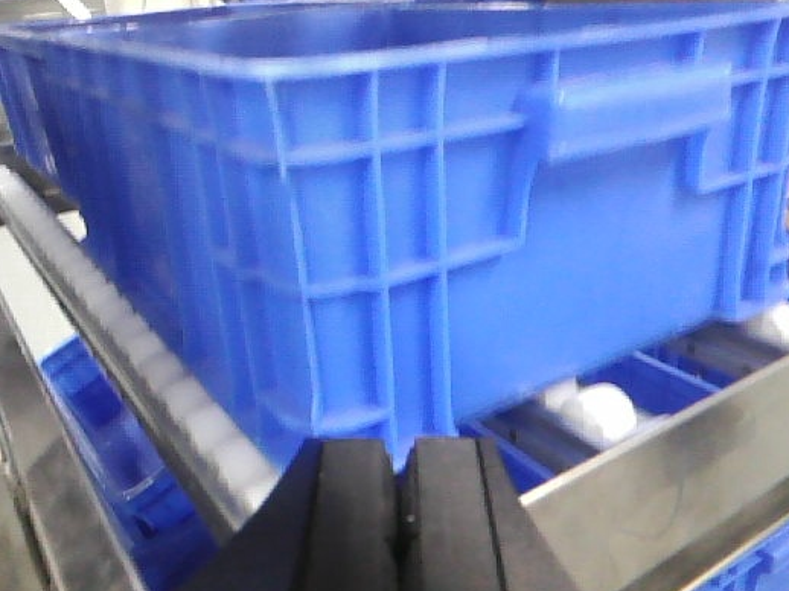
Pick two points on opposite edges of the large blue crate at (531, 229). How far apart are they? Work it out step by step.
Actual span ≈ 44.0 cm
Edges: (91, 235), (783, 226)
Span in the image = sqrt((783 - 91)^2 + (235 - 226)^2) = 692 px
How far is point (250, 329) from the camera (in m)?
0.307
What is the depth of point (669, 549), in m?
0.313
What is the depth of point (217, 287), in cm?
32.5
